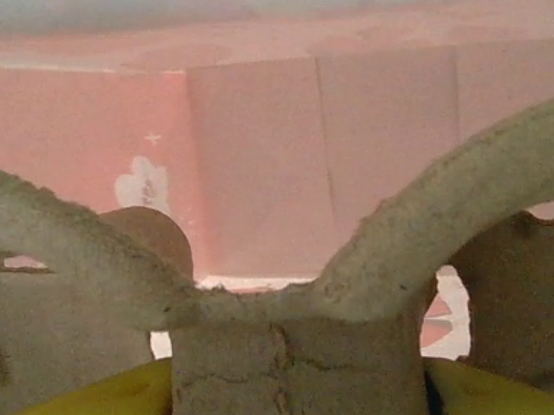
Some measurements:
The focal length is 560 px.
> Give me the difference in range between pixel (541, 301) and pixel (119, 268), the first being farther. Reply in plain English.
My estimate is 2.0 cm.
> depth from camera for pixel (251, 382)
Reply in plain English.
Somewhere near 6.7 cm.
> Need depth of pixel (491, 388) from the camera. Reply in plain English.
7.7 cm, roughly.
> Is pixel (408, 226) nearer than 10 cm to the camera or not?
Yes
> Using depth, how far is pixel (119, 268) from pixel (408, 226)? Reply in plain English.
3.3 cm
> Along the viewing direction, how far away is pixel (402, 264)? Reply in plain English.
That's 6.2 cm.
